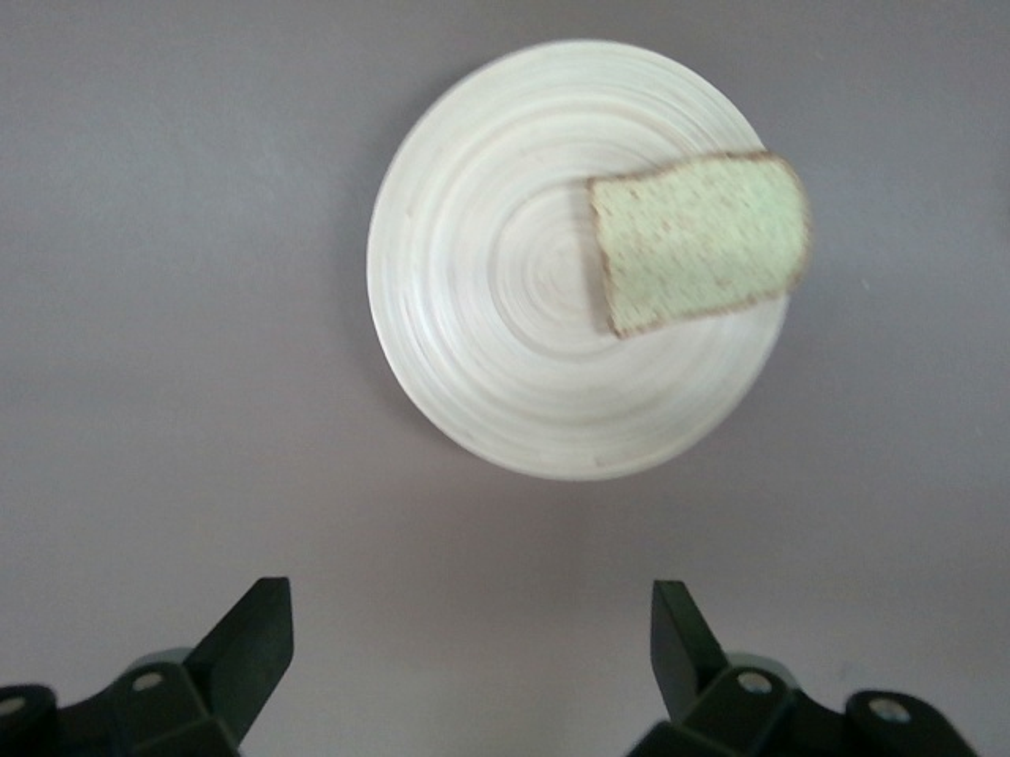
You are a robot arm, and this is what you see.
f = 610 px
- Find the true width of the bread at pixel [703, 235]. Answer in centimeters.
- 14.1 cm
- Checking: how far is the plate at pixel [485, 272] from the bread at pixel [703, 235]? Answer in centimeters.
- 15.7 cm
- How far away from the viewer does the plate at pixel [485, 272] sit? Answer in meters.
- 0.449 m
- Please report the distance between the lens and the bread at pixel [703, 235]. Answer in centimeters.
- 42.9 cm
